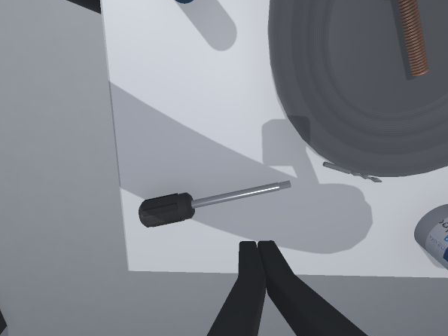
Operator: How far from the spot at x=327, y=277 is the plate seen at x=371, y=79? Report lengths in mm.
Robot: 1429
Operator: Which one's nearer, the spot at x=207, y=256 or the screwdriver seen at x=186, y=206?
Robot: screwdriver seen at x=186, y=206
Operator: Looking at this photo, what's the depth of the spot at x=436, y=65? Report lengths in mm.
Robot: 177
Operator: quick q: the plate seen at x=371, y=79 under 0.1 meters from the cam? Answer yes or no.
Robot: No.
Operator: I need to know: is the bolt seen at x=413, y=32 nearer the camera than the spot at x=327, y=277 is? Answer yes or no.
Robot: Yes.
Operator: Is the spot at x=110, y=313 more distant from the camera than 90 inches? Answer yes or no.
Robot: No.
